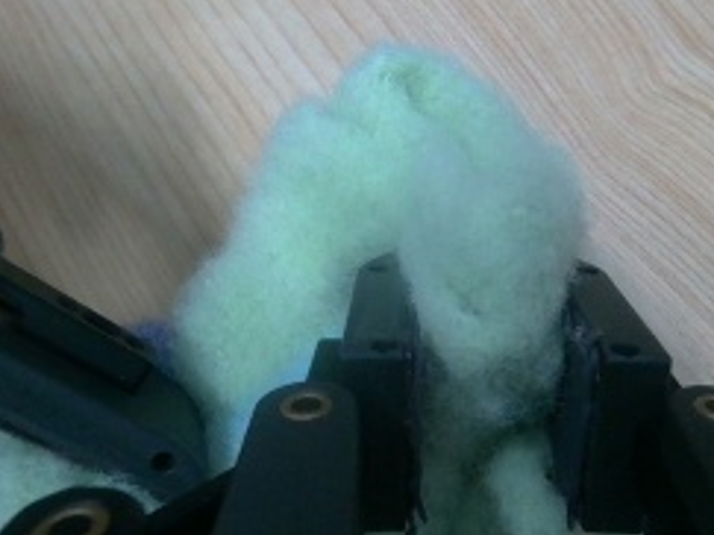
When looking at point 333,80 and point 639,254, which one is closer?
point 639,254

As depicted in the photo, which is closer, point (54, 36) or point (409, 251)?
point (409, 251)

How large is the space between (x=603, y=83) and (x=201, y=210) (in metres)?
0.110

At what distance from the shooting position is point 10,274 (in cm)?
9.0

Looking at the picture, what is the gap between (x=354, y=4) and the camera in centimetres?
18.6

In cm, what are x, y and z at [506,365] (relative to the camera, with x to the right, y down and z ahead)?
(2.0, 1.3, 8.3)

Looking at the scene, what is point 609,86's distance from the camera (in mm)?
166

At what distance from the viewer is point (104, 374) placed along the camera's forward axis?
83mm

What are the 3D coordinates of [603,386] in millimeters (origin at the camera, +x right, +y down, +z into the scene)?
(28, 14, 70)

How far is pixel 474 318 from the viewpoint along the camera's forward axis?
0.081 m

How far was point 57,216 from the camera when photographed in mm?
163

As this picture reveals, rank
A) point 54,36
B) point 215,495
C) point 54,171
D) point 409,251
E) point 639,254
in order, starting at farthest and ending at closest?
point 54,36, point 54,171, point 639,254, point 409,251, point 215,495

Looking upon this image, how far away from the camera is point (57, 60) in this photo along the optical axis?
0.608 feet

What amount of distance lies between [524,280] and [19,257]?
0.419 feet

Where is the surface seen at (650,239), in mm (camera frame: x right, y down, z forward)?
(70, -7, 146)

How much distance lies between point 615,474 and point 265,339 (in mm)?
50

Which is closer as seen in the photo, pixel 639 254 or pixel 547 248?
pixel 547 248

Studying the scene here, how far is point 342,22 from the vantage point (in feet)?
0.602

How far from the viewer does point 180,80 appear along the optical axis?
179mm

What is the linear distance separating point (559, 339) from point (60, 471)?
65mm

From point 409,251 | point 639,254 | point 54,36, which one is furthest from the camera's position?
point 54,36

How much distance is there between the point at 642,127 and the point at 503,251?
105 millimetres
